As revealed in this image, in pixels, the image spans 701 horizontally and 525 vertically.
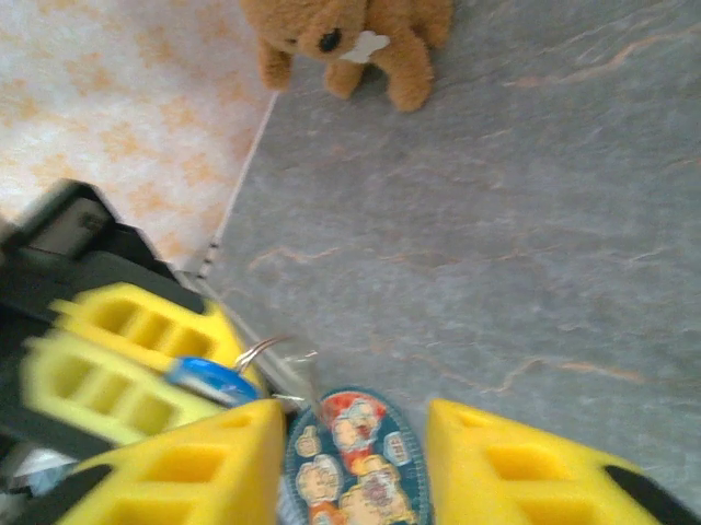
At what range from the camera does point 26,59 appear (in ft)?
1.68

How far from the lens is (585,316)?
1.108 feet

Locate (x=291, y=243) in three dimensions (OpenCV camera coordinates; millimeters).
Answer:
(-85, -21, 576)

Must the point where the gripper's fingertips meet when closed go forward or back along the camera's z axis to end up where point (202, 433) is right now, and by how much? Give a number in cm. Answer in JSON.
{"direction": "back", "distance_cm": 1.9}

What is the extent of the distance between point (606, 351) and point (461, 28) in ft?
1.16

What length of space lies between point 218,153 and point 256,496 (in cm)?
71.7

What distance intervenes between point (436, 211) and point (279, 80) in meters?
0.22

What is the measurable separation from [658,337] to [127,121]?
67.3 cm

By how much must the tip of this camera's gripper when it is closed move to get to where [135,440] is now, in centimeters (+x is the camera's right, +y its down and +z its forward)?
(-5.4, 0.9, 1.1)

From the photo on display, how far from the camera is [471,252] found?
408 mm

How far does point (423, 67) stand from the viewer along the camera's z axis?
44.9cm

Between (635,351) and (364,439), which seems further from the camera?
(364,439)

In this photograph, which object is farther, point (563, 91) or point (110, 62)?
point (110, 62)

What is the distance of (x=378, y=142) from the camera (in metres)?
0.51

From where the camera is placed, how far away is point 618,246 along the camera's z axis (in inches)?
13.03

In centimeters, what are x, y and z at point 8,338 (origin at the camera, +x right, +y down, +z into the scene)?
(-9.2, 2.1, 11.2)

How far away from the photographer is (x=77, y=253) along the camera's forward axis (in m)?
0.14

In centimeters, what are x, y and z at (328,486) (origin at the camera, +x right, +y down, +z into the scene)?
(-2.9, 24.8, 46.4)

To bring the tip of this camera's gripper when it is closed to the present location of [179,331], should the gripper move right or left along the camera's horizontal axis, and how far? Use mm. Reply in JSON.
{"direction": "left", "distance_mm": 50}

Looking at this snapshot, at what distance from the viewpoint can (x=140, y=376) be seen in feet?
0.37

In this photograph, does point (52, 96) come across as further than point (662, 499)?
Yes

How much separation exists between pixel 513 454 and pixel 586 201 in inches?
13.11

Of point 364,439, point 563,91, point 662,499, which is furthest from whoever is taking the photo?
point 364,439

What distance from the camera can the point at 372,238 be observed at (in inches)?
19.19

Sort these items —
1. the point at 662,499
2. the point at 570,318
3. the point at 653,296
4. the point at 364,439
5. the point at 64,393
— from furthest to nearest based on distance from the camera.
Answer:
the point at 364,439 → the point at 570,318 → the point at 653,296 → the point at 64,393 → the point at 662,499

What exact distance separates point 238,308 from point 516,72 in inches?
18.42

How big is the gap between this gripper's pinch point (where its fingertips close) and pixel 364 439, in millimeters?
385
